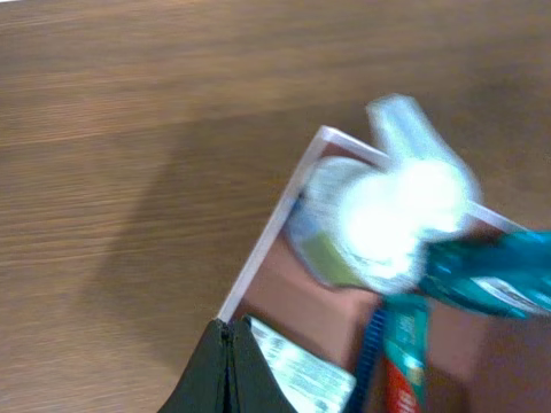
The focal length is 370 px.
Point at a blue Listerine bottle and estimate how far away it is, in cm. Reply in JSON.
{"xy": [525, 275], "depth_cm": 19.1}
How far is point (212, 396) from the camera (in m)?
0.060
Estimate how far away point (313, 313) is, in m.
0.285
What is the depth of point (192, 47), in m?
0.343
